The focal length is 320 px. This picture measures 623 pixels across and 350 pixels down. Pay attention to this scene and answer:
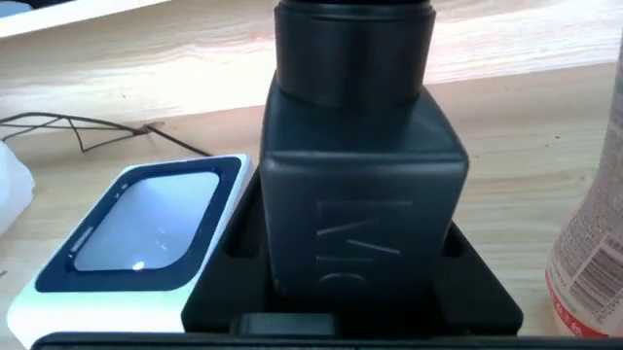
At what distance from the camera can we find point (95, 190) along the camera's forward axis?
0.354 metres

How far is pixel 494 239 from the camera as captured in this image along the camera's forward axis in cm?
19.7

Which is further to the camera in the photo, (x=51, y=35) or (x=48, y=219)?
(x=51, y=35)

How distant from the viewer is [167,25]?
441 mm

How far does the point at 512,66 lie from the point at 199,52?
41.6 centimetres

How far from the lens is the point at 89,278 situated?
0.473ft

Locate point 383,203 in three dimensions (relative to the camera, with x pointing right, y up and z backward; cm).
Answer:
(1.3, -0.5, -5.7)

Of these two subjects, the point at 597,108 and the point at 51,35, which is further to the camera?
the point at 51,35

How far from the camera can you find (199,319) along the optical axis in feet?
0.211

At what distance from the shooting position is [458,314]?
67 millimetres

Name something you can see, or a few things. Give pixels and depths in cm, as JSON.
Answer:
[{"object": "black bottle", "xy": [355, 194], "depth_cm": 5.6}]

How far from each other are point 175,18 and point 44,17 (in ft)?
0.471

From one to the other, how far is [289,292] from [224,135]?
1.213 ft

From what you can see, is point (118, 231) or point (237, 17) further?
point (237, 17)

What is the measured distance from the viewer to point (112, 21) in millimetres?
450

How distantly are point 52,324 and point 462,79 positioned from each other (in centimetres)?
44.9

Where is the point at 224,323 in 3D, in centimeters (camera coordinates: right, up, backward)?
(-1.7, -2.9, -6.4)

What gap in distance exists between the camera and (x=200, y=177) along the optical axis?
190 mm
